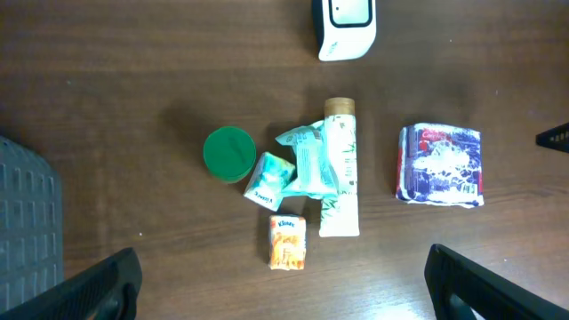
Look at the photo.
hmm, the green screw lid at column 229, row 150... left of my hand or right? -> left
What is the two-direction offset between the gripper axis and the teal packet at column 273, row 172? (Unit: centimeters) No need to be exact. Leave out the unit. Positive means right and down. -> (-2, 13)
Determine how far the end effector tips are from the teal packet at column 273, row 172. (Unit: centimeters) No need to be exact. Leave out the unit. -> 33
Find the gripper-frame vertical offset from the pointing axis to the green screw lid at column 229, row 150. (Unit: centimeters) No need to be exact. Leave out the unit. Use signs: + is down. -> 8
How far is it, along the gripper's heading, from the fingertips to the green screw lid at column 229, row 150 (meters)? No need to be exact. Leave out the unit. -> 0.26
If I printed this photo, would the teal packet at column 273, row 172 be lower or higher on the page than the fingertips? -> higher
